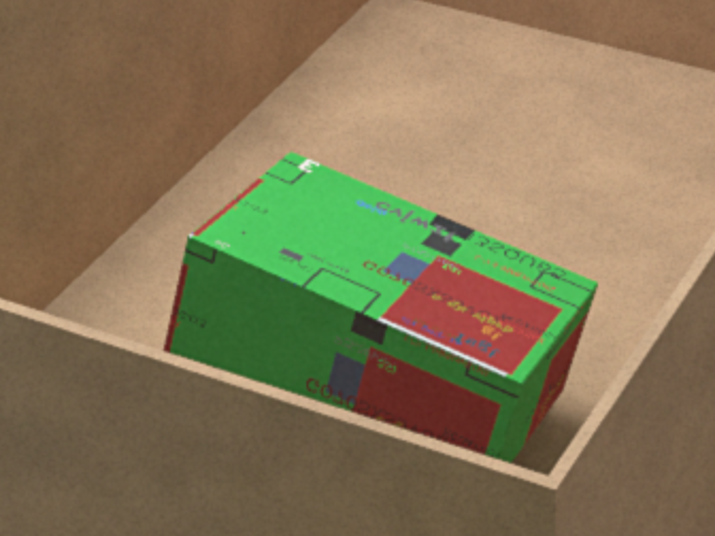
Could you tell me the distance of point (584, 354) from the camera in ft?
3.612

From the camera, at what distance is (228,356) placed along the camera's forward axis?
3.273ft

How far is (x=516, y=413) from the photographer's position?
3.130 ft

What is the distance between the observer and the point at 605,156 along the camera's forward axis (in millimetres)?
1243

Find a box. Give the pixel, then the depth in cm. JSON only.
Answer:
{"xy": [379, 309], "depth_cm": 96.3}

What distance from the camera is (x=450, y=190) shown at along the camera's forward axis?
1.222m

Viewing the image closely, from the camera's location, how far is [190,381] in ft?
2.516

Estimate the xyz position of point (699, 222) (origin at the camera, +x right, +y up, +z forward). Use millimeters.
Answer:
(189, 25, 1188)

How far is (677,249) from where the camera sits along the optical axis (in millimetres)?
1168

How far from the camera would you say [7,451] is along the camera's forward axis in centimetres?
84.5
